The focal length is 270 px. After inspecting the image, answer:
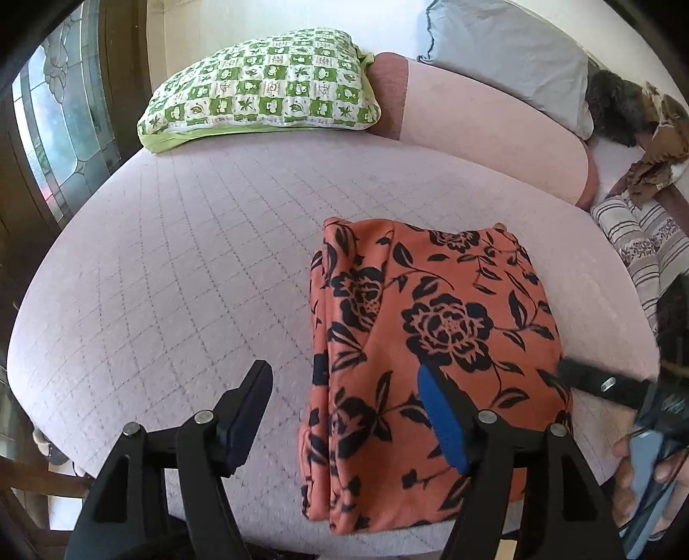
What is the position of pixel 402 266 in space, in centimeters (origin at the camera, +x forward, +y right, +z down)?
(23.0, 5.2, -2.6)

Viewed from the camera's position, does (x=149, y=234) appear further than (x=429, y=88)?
No

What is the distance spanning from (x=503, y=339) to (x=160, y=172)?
0.582m

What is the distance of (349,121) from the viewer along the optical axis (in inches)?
17.91

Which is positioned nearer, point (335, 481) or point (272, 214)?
point (335, 481)

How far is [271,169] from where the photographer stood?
0.387m

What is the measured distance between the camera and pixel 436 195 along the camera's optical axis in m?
0.401

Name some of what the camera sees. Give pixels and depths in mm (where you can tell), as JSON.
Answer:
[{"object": "grey pillow", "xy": [508, 51]}, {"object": "striped cushion", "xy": [641, 245]}, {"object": "quilted pale bed", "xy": [181, 267], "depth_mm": 254}, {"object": "pink bolster", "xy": [486, 125], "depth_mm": 503}, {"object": "green checked pillow", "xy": [262, 90], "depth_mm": 372}]

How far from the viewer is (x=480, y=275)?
0.235 metres

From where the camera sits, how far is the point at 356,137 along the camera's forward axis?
1.672 ft

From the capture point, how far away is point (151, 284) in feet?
0.778

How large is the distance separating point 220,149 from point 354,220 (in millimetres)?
332

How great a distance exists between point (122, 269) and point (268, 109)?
0.378 m

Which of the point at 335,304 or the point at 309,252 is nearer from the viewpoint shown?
the point at 335,304

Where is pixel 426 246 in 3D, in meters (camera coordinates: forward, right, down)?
(0.249, 0.082, -0.048)

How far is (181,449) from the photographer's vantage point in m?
0.055

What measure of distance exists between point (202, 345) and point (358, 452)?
0.157 m

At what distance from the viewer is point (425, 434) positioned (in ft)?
0.519
